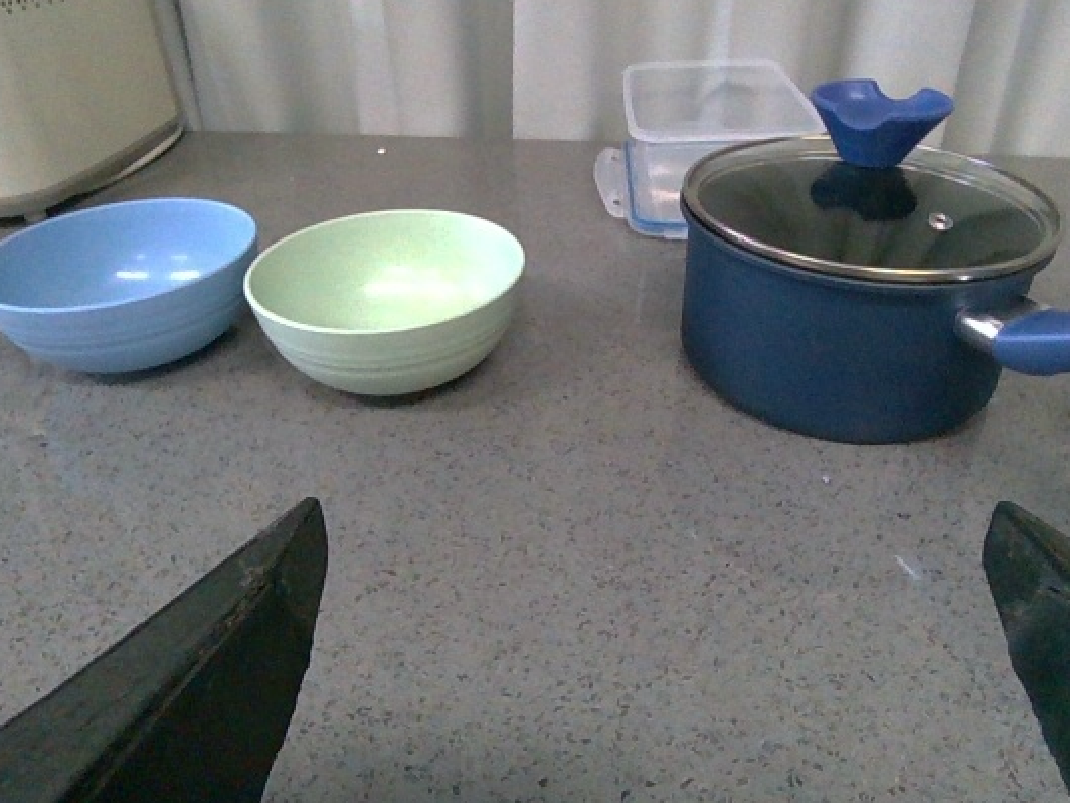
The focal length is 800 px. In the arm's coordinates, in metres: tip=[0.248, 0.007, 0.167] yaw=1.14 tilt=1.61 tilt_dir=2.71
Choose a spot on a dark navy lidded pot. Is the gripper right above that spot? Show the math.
Dark navy lidded pot: at (867, 282)
Spot straight below the gripper: below the picture
Gap right in the picture ≈ 0.104 m
Gap up in the picture ≈ 0.207 m
Picture right, in the arm's axes = (cos(yaw), sin(yaw)) = (cos(1.14), sin(1.14)) = (0.418, 0.909)
Picture up, in the arm's axes = (-sin(yaw), cos(yaw)) = (-0.909, 0.418)
Move = gap right × picture right + gap up × picture up = 0.104 × (0.418, 0.909) + 0.207 × (-0.909, 0.418) = (-0.145, 0.181) m
New position = tip + move = (0.248, 0.007) + (-0.145, 0.181) = (0.103, 0.188) m
Length of the move = √((-0.145)² + 0.181²) = 0.232 m
Lined up (within 0.02 m)? 0.232 ≥ 0.02, so no
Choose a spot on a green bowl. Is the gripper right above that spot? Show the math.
Green bowl: at (387, 298)
Spot straight below the gripper: below the picture
Gap right in the picture ≈ -0.117 m
Gap up in the picture ≈ 0.328 m
Picture right, in the arm's axes = (cos(yaw), sin(yaw)) = (cos(1.14), sin(1.14)) = (0.418, 0.909)
Picture up, in the arm's axes = (-sin(yaw), cos(yaw)) = (-0.909, 0.418)
Move = gap right × picture right + gap up × picture up = -0.117 × (0.418, 0.909) + 0.328 × (-0.909, 0.418) = (-0.347, 0.031) m
New position = tip + move = (0.248, 0.007) + (-0.347, 0.031) = (-0.099, 0.038) m
Length of the move = √((-0.347)² + 0.031²) = 0.348 m
Lined up (within 0.02 m)? 0.348 ≥ 0.02, so no
